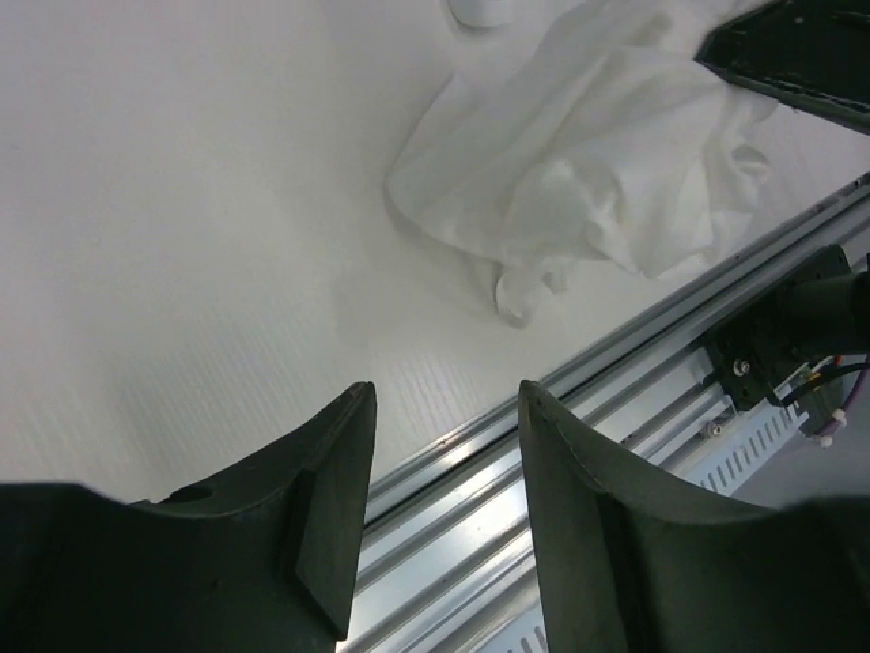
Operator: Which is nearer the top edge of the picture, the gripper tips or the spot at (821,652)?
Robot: the gripper tips
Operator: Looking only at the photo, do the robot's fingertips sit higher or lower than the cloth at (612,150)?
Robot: lower
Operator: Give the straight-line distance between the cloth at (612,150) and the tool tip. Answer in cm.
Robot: about 10.0 cm
